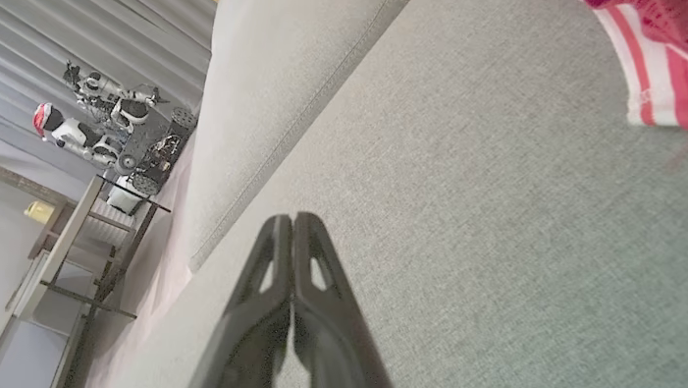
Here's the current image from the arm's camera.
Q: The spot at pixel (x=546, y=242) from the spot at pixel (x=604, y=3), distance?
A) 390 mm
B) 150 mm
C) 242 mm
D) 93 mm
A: D
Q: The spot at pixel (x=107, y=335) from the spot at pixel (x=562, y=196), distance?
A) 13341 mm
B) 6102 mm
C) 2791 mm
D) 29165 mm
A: C
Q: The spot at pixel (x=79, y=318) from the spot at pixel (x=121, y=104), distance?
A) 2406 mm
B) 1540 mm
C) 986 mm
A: B
